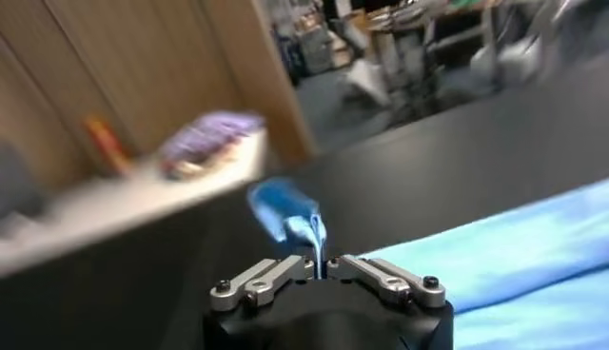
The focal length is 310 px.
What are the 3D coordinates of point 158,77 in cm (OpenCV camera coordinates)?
(-59.5, -39.9, 125.9)

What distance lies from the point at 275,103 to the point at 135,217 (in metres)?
0.585

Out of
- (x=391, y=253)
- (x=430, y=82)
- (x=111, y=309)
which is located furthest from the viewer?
(x=430, y=82)

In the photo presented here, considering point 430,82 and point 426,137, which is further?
point 430,82

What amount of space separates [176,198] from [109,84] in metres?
0.798

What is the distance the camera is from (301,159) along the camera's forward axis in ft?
3.744

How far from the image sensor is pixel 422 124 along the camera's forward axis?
58.4 cm

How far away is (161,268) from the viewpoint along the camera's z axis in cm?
47.7

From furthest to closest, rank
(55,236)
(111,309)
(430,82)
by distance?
(430,82)
(55,236)
(111,309)

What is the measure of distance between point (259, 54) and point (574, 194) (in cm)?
88.9

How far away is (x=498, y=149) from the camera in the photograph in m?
0.433

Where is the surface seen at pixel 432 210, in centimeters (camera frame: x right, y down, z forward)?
(15.2, 4.1, 37.3)

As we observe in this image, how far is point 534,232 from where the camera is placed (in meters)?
0.287

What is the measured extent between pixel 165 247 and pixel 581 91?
0.719m

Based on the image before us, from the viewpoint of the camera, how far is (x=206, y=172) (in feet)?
2.576

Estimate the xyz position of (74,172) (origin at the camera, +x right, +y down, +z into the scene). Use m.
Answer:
(-0.997, -0.015, 1.338)

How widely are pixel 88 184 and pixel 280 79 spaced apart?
2.841ft

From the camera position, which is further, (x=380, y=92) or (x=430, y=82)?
(x=380, y=92)

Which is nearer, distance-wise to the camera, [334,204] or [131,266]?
[334,204]

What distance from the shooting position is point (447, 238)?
319mm

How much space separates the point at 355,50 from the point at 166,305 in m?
3.821

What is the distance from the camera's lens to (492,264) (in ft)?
0.889

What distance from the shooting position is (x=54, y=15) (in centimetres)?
109.7
